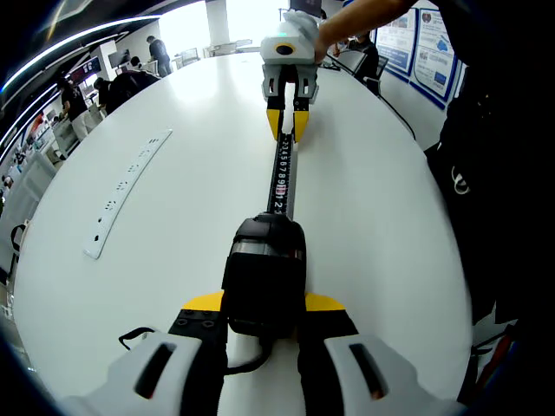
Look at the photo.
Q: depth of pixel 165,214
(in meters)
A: 0.204 m
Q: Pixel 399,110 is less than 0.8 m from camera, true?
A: No
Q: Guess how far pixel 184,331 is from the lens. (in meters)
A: 0.062 m
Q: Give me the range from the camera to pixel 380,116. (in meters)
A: 0.382 m
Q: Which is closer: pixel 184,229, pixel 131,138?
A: Pixel 184,229
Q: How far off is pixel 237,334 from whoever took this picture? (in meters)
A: 0.132 m
